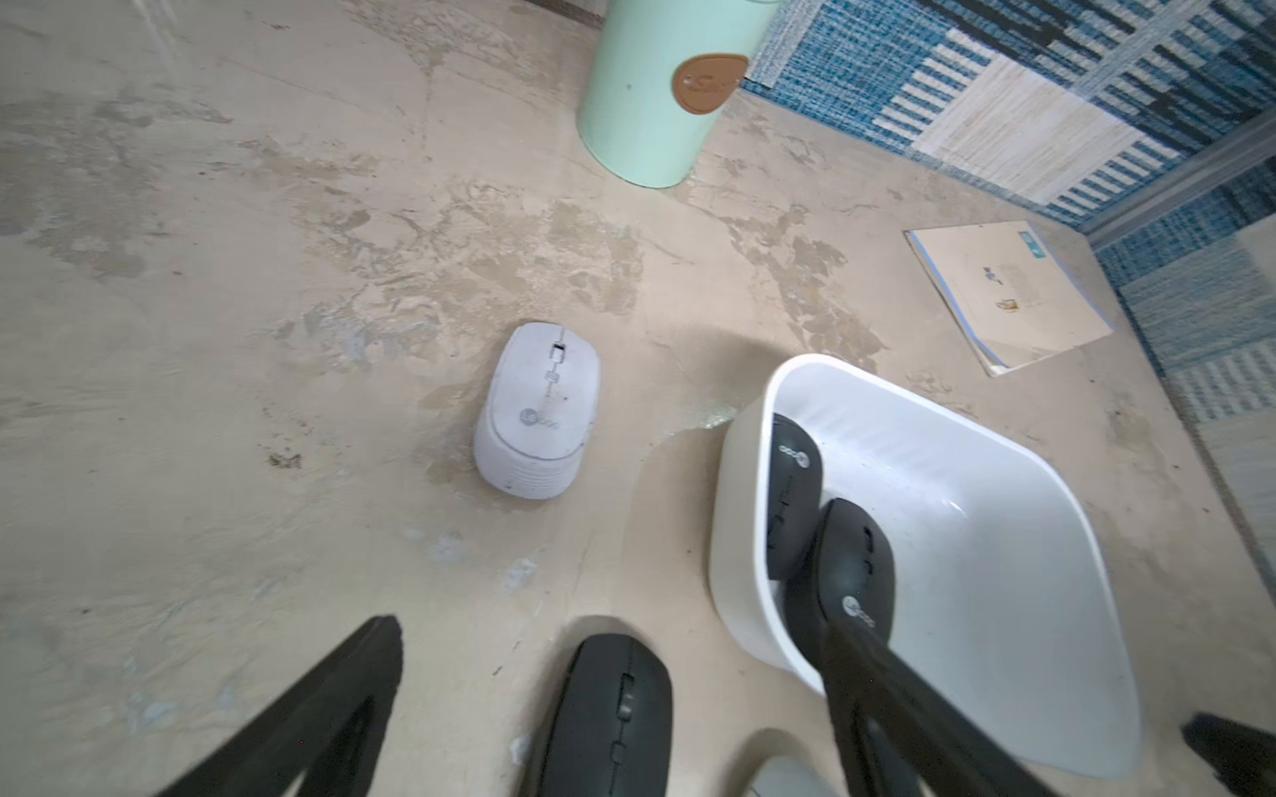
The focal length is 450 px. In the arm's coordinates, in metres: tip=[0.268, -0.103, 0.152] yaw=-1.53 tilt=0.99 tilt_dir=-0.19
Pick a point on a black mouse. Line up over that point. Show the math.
Black mouse: at (605, 742)
Spot straight below the gripper: (520, 639)
Error right in the picture ≈ 0.034 m
Error up in the picture ≈ -0.035 m
Picture right, in the arm's axes = (cos(yaw), sin(yaw)) = (cos(-1.53), sin(-1.53)) = (0.041, -0.999)
Picture up, in the arm's axes = (-sin(yaw), cos(yaw)) = (0.999, 0.041)
Move = error right × picture right + error up × picture up = 0.034 × (0.041, -0.999) + (-0.035) × (0.999, 0.041) = (-0.034, -0.035) m
Goal = tip + move = (0.268, -0.103) + (-0.034, -0.035) = (0.234, -0.138) m
Distance to move = √((-0.034)² + (-0.035)²) = 0.049 m
Lined up already (within 0.02 m)? 0.049 ≥ 0.02, so no
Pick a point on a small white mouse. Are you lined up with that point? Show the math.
Small white mouse: at (533, 430)
Spot straight below the gripper: (520, 639)
Error right in the picture ≈ -0.007 m (measured parallel to the ground, though from here the point appears right of the landing spot)
Error up in the picture ≈ 0.085 m
Picture right, in the arm's axes = (cos(yaw), sin(yaw)) = (cos(-1.53), sin(-1.53)) = (0.041, -0.999)
Picture up, in the arm's axes = (-sin(yaw), cos(yaw)) = (0.999, 0.041)
Move = error right × picture right + error up × picture up = -0.007 × (0.041, -0.999) + 0.085 × (0.999, 0.041) = (0.085, 0.010) m
Goal = tip + move = (0.268, -0.103) + (0.085, 0.010) = (0.353, -0.093) m
Distance to move = √(0.085² + 0.010²) = 0.086 m
Lined up (within 0.02 m)? 0.086 ≥ 0.02, so no
